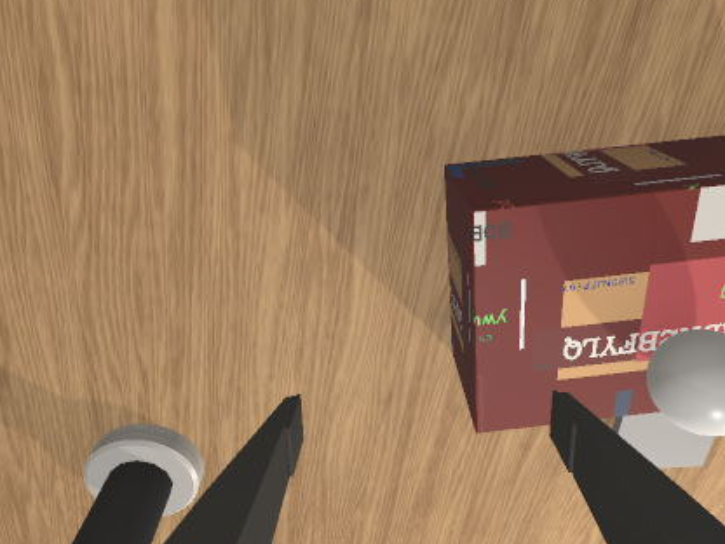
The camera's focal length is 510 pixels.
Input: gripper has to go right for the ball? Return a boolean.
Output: True
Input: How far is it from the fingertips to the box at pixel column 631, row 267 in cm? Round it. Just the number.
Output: 17
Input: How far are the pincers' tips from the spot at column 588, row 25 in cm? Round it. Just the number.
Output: 26
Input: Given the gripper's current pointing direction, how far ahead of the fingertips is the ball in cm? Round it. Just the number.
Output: 9
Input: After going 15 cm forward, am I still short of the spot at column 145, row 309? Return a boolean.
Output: True
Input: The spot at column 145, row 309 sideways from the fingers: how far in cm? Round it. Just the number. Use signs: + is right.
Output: -19
